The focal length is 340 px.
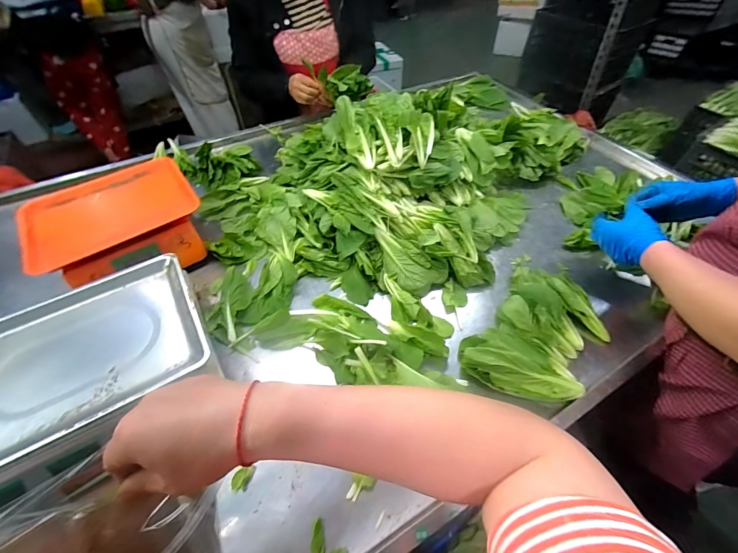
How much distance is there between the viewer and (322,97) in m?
1.034

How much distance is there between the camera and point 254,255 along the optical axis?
0.754 m

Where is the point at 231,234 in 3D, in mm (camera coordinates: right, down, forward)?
(-307, -95, 757)

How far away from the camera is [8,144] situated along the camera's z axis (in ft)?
4.143

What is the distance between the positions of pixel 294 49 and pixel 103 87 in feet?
5.320

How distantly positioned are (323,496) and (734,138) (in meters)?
1.711

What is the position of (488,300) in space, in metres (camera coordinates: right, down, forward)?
(0.233, 0.046, 0.668)

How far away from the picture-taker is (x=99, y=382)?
1.532 feet

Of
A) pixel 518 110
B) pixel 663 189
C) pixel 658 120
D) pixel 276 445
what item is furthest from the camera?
pixel 658 120

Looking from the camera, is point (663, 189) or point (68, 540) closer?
point (68, 540)

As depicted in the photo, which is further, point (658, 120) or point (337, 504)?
point (658, 120)

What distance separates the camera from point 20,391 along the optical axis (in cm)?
45.9

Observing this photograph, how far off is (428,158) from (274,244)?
0.380m

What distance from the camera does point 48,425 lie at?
432 mm

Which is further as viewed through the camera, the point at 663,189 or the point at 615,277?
the point at 615,277

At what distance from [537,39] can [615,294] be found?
5.750 feet

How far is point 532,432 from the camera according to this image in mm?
227

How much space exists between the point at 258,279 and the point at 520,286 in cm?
51.8

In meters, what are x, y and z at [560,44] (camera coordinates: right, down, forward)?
(1.009, -1.222, 1.794)

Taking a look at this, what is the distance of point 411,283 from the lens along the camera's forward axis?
2.180ft

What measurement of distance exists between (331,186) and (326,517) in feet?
2.006

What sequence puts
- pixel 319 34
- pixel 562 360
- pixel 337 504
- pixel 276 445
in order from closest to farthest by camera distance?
pixel 276 445, pixel 337 504, pixel 562 360, pixel 319 34

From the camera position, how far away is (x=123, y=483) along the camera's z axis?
237 mm
